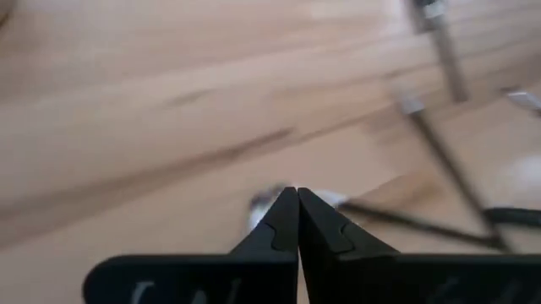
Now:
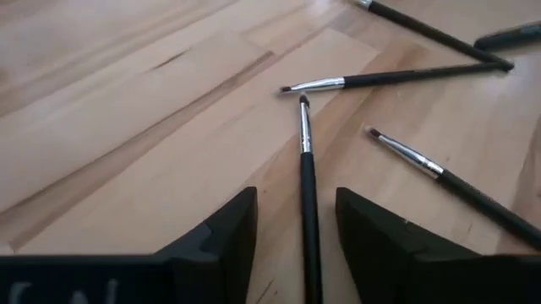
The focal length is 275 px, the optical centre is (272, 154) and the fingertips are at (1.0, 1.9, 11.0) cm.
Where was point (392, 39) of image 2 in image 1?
[418, 165]
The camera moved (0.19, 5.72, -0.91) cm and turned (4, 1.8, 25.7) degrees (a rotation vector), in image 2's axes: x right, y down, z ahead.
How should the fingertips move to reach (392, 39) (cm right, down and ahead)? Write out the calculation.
Match in image 1: (418, 165)
Lens distortion: small
Corrected for the turn = (418, 165) rotated by (-4, -1.8, -25.7) degrees = (402, 122)
Disparity in y = 122 - 39 = 83 px
Pixels from centre = 122 - 154 = -32 px
Depth = (focal length * move down - pixels from centre * move ahead) / disparity = (275 * 5.72 - (-32) * (-0.91)) / 83 = (1573 - 29.12) / 83 = 1543.88 / 83 = 18.6 cm
Right of the camera = (x - centre x) * depth / focal length = (392 - 272) * 18.6 / 275 = 8.1 cm
Down from the camera = (y - centre y) * depth / focal length = (39 - 154) * 18.6 / 275 = -7.8 cm
Offset = (right, down, depth) - fingertips = (8.1, -7.8, 18.6) - (1.0, 1.9, 11.0) = (7.1, -9.7, 7.6) cm
Between the fingers? no
